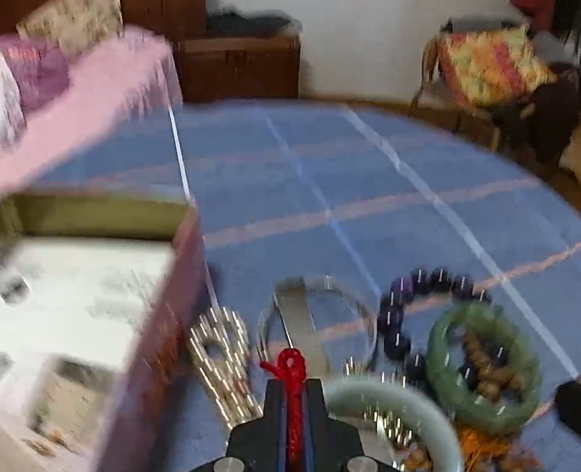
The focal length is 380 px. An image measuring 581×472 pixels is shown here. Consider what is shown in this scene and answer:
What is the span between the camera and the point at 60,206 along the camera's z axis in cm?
21.3

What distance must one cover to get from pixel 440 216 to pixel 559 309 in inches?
4.44

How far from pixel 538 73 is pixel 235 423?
1.474m

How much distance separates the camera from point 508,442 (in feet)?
0.466

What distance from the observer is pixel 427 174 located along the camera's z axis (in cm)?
32.3

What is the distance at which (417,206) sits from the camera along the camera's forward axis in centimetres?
28.5

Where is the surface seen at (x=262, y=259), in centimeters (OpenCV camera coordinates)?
(-1.7, 1.4, 23.4)

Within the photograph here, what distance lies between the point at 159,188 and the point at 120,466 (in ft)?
0.703

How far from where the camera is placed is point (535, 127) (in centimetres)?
105.6

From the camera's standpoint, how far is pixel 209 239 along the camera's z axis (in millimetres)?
245

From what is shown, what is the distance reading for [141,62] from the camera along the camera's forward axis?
122.9 centimetres

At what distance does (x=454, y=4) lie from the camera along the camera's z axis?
1.739m

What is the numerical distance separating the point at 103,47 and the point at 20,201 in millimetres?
1407

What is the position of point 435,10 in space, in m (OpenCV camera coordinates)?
(0.790, -1.287, 1.769)

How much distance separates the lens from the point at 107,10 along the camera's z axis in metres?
1.290

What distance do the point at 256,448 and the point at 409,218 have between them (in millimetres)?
224

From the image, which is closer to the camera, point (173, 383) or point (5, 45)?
point (173, 383)

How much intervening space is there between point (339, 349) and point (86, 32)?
1.611m

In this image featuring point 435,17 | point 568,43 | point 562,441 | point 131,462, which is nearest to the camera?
point 131,462

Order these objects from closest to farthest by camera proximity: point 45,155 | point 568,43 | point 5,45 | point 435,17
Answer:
point 45,155 < point 5,45 < point 568,43 < point 435,17

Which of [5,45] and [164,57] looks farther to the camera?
[164,57]

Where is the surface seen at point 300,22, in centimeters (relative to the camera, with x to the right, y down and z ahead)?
(5.2, -112.6, 179.1)
